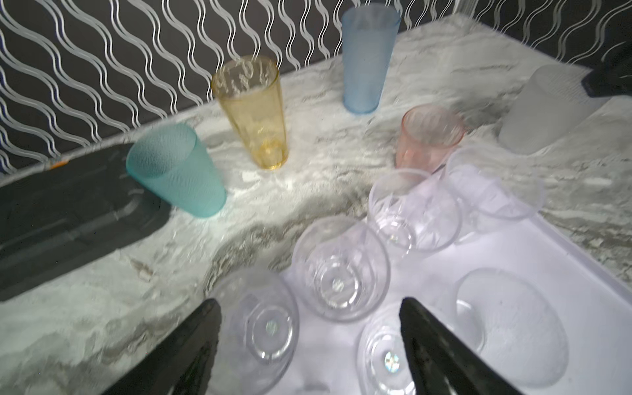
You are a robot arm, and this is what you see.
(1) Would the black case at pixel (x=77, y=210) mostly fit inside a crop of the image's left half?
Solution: yes
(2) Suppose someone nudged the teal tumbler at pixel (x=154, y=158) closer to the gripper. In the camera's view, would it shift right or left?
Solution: right
